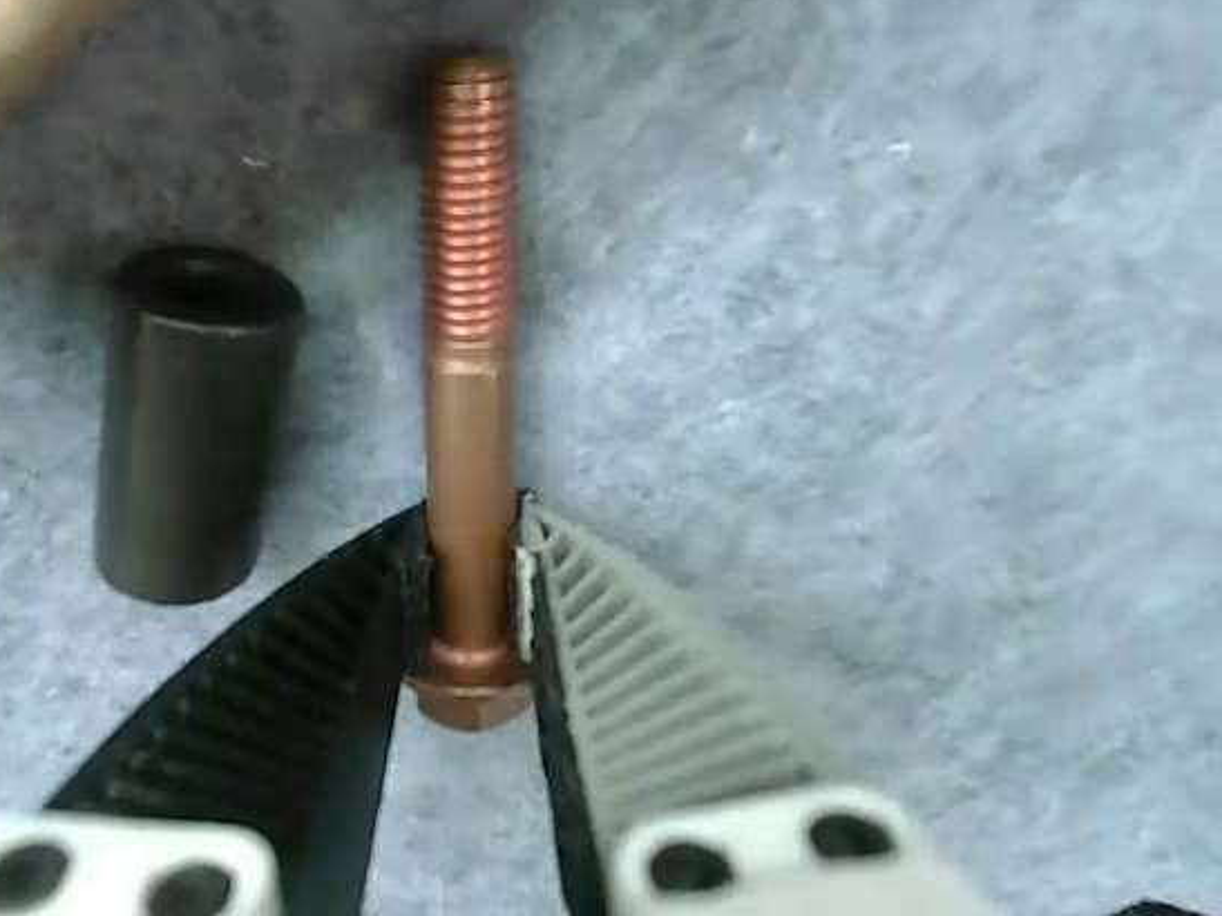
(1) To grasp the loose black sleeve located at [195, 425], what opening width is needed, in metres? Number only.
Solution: 0.018
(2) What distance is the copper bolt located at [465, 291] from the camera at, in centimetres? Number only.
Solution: 10.1
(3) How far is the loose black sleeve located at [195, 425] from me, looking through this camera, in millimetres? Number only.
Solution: 97
